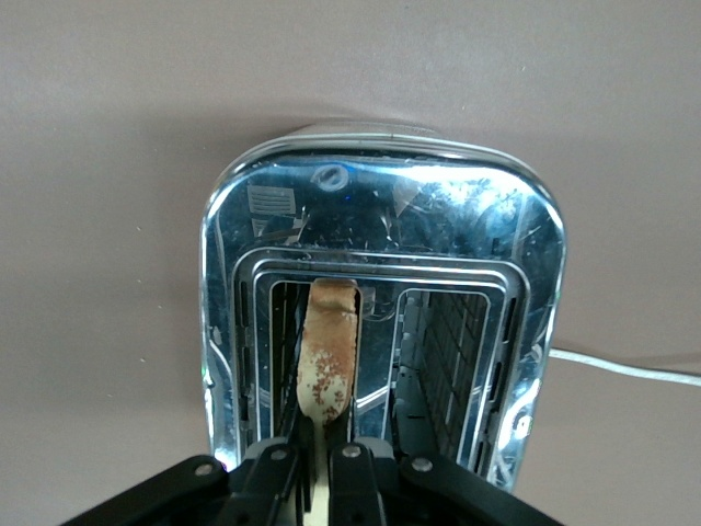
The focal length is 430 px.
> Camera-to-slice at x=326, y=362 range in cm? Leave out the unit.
14.4
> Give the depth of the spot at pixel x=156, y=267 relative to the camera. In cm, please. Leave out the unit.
36.3
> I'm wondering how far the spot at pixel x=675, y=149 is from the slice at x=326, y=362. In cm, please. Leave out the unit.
33.6
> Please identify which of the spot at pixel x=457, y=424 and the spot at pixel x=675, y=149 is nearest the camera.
spot at pixel x=457, y=424
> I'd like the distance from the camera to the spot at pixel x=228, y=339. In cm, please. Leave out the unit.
18.1
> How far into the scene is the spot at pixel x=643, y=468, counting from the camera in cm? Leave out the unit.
43.3
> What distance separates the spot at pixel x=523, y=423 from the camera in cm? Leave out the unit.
19.3
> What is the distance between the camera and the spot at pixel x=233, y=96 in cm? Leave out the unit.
31.5
